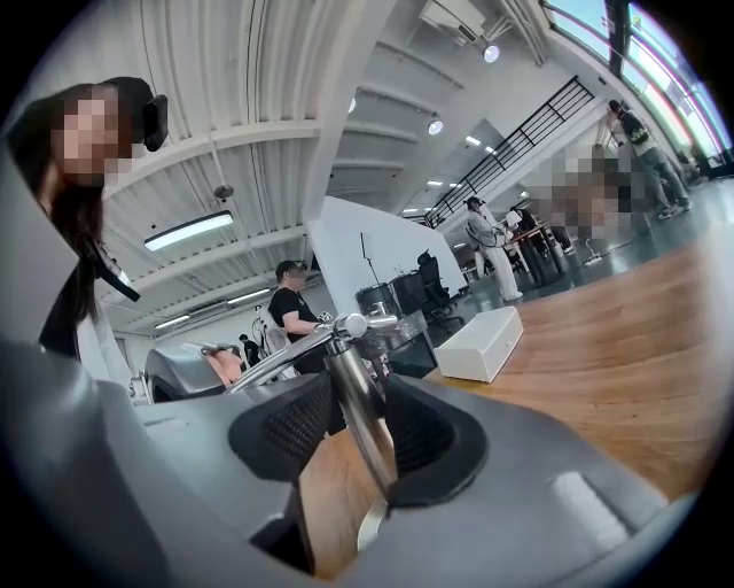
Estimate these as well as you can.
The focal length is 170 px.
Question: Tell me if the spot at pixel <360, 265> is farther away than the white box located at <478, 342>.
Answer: Yes

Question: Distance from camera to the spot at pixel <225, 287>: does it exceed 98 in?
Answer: Yes

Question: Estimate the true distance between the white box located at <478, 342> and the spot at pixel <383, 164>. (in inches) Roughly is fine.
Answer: Roughly 294 in in a straight line.

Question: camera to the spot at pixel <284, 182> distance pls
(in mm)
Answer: Around 1967 mm.

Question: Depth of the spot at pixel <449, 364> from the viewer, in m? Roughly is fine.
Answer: Roughly 0.39 m.

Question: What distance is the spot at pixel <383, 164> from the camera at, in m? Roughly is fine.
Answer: About 5.90 m from the camera.

